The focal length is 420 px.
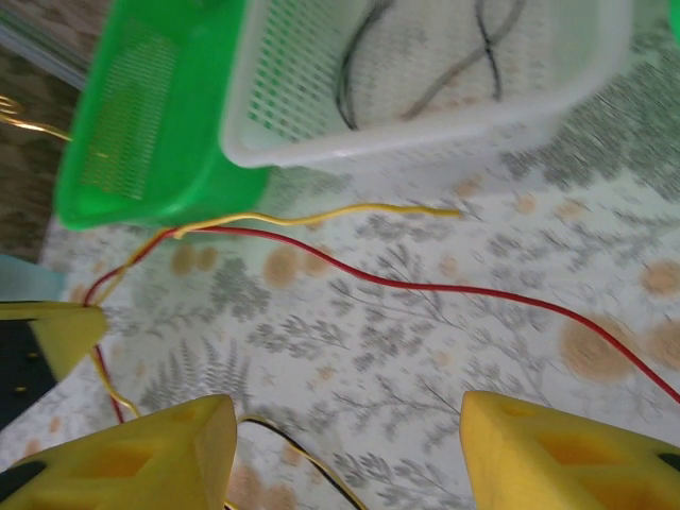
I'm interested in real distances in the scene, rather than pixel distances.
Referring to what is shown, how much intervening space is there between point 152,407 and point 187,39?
1.618 ft

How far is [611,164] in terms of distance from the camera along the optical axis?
271mm

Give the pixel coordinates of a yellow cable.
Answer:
(320, 218)

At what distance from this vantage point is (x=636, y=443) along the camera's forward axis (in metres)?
0.066

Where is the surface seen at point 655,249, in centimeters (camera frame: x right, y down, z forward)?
(18.7, -0.3, 24.6)

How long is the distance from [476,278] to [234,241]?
0.254m

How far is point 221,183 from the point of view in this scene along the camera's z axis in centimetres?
35.8

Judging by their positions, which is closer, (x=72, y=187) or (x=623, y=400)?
(x=623, y=400)

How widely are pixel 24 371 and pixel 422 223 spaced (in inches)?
10.49

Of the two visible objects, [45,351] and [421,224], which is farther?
[421,224]

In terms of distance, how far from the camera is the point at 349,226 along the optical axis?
1.200ft

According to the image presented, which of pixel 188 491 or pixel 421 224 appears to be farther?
pixel 421 224

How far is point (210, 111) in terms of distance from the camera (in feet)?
1.705

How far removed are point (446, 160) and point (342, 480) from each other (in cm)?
25.8

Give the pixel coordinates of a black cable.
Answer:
[332,481]

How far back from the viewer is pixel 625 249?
253 millimetres

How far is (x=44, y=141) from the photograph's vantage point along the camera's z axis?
73.8cm

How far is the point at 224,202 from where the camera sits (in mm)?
387

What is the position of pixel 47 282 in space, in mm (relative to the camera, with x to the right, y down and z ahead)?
(-416, 38, 577)

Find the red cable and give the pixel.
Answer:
(425, 288)
